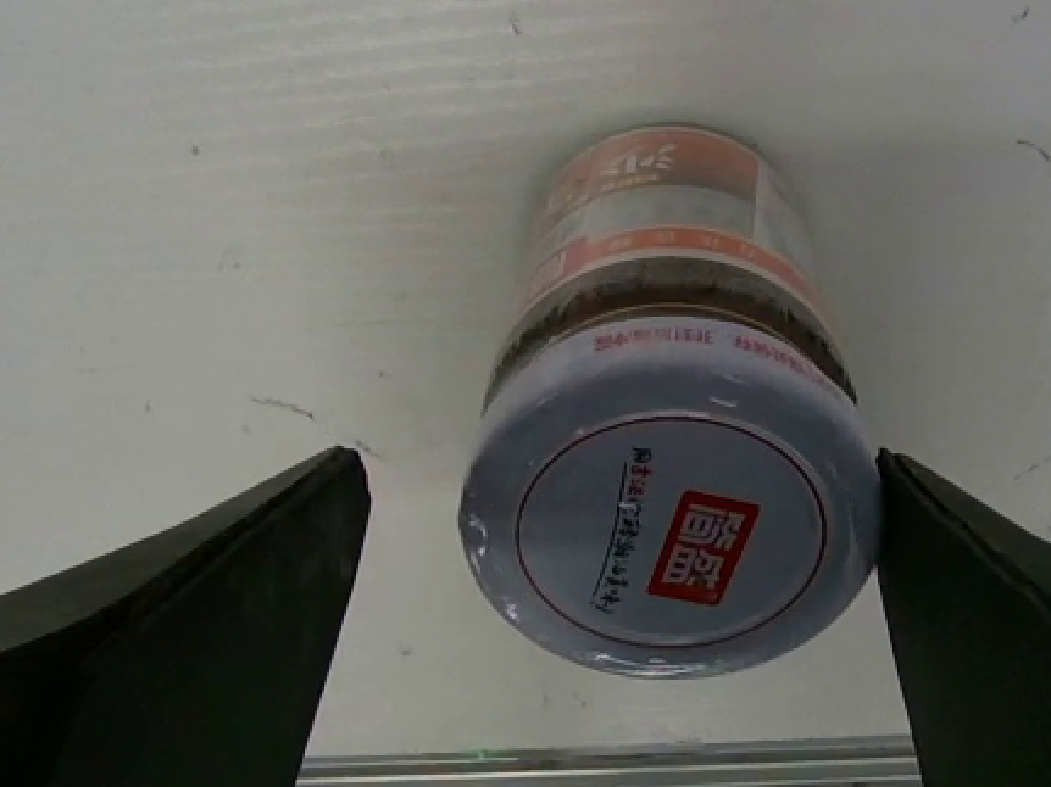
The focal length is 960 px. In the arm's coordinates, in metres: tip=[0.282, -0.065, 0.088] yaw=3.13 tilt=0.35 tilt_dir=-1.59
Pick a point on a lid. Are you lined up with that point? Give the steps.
Lid: pixel (669, 503)
Spot straight below the gripper: (616, 471)
Offset right in the image: about 0.008 m
Offset up in the image: about 0.008 m (measured in the arm's xy plane; from this camera angle, the point appears below the landing spot)
Image right, in the arm's axes = (cos(yaw), sin(yaw)) = (cos(3.13), sin(3.13)) = (-1.000, 0.012)
Image up, in the arm's axes = (-sin(yaw), cos(yaw)) = (-0.012, -1.000)
Move = offset right * image right + offset up * image up = 0.008 * (-1.000, 0.012) + 0.008 * (-0.012, -1.000) = (-0.008, -0.008) m
Goal = tip + move = (0.282, -0.065) + (-0.008, -0.008) = (0.274, -0.073) m
Length of the move = sqrt((-0.008)^2 + (-0.008)^2) = 0.011 m
Lined up (within 0.02 m)? 0.011 < 0.02, so yes
